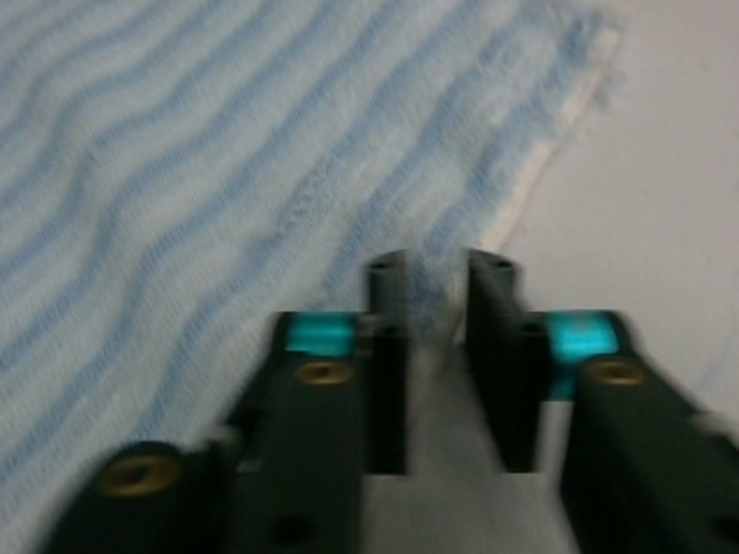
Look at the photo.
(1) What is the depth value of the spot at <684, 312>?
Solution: The depth is 11 cm.
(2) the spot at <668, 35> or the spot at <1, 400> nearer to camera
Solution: The spot at <1, 400>, I think.
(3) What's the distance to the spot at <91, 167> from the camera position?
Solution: 14 cm from the camera.
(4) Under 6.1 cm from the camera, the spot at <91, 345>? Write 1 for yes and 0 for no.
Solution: 0
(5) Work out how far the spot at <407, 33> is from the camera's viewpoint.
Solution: Roughly 16 cm.
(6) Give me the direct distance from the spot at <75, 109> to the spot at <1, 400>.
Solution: 9 cm
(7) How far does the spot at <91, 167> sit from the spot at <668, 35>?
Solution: My estimate is 17 cm.
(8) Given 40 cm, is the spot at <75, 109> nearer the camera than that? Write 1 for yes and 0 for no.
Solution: 1
